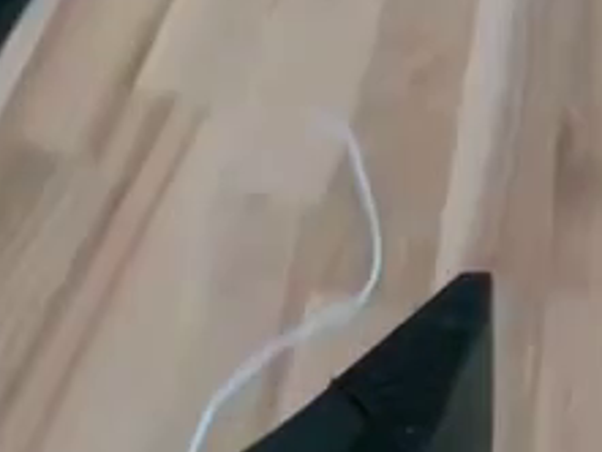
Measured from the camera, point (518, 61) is 39.2cm away.
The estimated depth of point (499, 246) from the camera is 34.2cm.
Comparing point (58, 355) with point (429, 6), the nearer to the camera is point (58, 355).
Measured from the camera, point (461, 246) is 34.1cm away.
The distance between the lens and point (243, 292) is 33.0cm.
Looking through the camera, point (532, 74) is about 38.9cm away.
